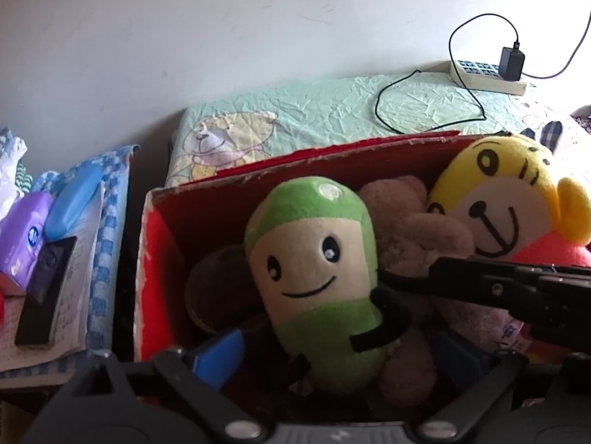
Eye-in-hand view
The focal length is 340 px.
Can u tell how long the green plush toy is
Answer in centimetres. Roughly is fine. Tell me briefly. Around 13 cm long.
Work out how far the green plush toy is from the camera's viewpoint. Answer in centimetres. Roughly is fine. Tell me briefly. It's roughly 17 cm from the lens.
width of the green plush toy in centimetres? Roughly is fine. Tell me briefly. Roughly 7 cm.
